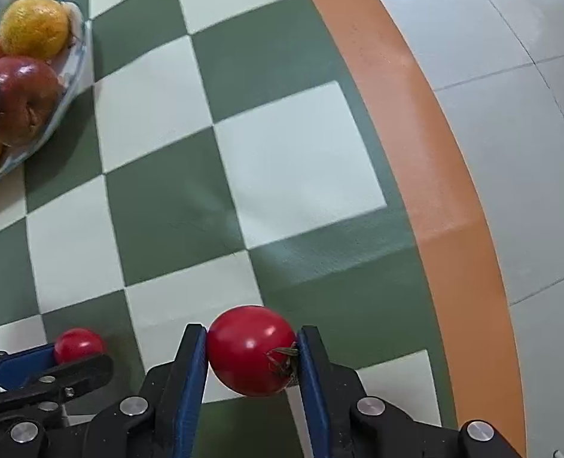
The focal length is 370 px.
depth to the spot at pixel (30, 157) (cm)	23.4
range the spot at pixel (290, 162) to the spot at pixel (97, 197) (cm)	12.5
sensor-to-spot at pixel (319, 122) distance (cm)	19.4
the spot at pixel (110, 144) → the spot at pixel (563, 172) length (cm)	108.3
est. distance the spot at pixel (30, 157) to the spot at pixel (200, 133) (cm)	14.9
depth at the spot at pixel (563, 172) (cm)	80.2
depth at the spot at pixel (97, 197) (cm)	21.5
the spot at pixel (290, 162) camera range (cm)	19.4
